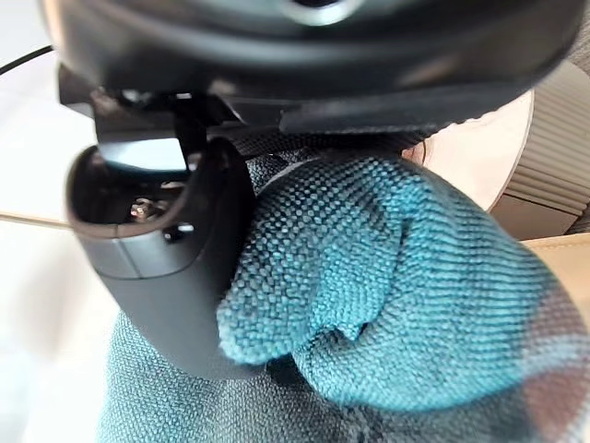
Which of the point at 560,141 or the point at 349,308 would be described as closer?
the point at 349,308

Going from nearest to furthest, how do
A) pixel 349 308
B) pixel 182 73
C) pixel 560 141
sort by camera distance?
pixel 182 73
pixel 349 308
pixel 560 141

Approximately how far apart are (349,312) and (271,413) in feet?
0.116

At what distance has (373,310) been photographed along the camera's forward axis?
0.068 metres

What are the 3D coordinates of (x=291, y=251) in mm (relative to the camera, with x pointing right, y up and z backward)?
(-2, -6, -62)

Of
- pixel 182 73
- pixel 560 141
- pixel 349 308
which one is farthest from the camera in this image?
pixel 560 141

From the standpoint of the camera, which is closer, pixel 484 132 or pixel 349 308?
pixel 349 308

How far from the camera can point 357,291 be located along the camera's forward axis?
6.5 centimetres

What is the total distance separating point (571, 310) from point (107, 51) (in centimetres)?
11.9

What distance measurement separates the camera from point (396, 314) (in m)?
0.067

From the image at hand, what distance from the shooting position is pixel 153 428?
8.0 centimetres

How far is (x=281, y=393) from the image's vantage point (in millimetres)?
73

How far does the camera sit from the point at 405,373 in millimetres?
68

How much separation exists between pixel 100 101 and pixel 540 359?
0.116 meters

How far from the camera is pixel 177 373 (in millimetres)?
81

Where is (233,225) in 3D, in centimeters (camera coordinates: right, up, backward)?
(-1.5, 0.0, -6.0)

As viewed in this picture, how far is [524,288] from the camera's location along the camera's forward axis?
0.072m

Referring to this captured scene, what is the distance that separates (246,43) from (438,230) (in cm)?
5.7

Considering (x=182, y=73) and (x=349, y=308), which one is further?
(x=349, y=308)

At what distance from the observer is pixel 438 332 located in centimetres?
6.7

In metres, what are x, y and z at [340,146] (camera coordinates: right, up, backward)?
(0.009, 0.019, -0.068)
